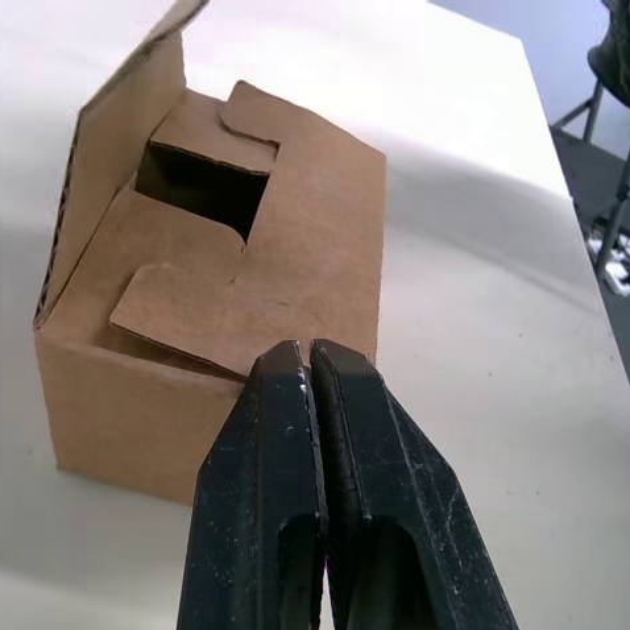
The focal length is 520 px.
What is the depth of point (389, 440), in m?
0.065
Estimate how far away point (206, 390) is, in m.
0.099
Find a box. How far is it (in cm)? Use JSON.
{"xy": [219, 231], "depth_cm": 12.1}
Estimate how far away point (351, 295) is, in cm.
12.1
